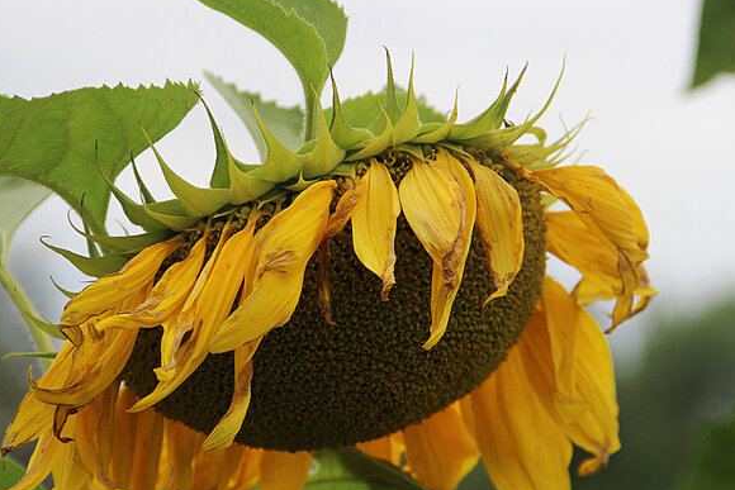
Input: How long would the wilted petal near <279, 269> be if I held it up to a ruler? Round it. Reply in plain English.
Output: I'd say 0.07 meters.
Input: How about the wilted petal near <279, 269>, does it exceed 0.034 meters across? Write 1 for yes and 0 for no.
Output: 0
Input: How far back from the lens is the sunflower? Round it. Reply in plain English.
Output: 0.53 meters, roughly.
